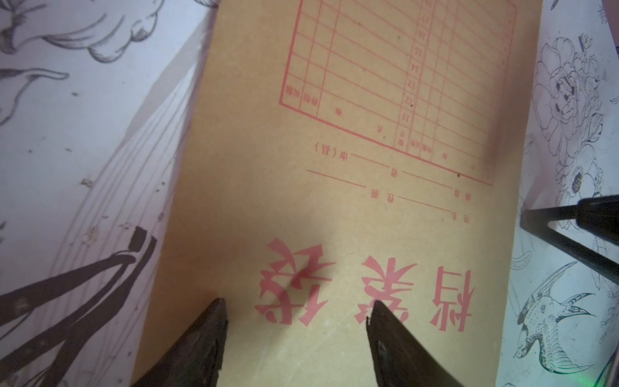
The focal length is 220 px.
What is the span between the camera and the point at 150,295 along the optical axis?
8.7 centimetres

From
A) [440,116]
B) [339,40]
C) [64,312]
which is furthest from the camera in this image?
[440,116]

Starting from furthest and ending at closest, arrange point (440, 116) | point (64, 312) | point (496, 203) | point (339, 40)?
1. point (496, 203)
2. point (440, 116)
3. point (339, 40)
4. point (64, 312)

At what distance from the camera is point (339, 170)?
0.390 feet

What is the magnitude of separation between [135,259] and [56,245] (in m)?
0.024

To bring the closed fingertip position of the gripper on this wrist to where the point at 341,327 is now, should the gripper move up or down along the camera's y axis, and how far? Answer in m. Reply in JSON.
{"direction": "down", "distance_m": 0.021}

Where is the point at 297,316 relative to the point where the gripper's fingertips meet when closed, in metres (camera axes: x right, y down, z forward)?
(-0.001, 0.010, 0.015)

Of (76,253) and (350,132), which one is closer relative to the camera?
(76,253)

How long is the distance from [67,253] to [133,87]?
6.2 cm

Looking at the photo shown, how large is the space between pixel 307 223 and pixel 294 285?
0.030m

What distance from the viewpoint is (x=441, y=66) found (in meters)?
0.148

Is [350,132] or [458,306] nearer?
[350,132]

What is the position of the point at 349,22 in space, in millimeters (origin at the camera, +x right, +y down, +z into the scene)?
(28, -87, 121)

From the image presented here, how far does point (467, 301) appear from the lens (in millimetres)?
159

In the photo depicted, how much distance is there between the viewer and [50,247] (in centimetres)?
7.6

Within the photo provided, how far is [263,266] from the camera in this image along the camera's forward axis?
10.4cm

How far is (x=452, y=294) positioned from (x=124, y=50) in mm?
224

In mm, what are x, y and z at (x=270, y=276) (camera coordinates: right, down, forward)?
(-14, 39, 105)

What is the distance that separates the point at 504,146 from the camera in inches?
6.84

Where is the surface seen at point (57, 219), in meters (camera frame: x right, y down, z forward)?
(-0.085, 0.010, 0.077)

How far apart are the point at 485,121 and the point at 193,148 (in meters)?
0.202

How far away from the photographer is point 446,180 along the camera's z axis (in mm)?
150

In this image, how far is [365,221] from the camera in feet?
0.412

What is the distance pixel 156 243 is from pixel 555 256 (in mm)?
324

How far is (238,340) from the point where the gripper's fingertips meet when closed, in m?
0.032

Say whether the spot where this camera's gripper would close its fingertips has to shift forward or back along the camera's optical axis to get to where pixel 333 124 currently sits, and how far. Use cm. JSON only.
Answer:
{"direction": "forward", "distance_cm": 2.2}

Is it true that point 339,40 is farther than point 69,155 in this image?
Yes
